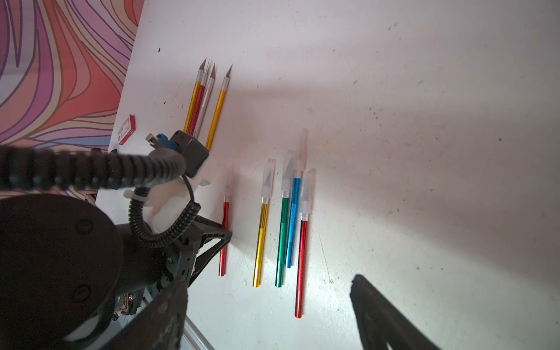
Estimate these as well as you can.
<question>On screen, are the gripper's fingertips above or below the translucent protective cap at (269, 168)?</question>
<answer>below</answer>
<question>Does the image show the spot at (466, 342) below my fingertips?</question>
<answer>yes</answer>
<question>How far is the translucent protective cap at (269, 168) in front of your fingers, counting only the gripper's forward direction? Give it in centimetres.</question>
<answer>16.5</answer>
